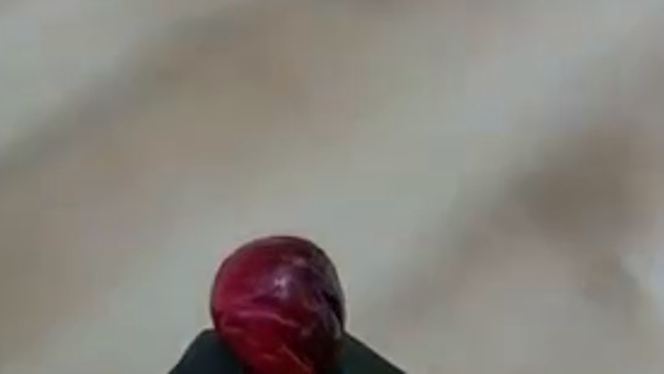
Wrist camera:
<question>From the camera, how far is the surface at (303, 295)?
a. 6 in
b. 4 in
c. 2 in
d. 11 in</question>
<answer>b</answer>
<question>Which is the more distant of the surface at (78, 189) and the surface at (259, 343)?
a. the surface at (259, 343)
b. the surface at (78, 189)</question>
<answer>b</answer>
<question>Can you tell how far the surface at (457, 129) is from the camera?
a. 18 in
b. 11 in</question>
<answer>b</answer>
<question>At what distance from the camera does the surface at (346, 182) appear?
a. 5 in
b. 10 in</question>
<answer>b</answer>
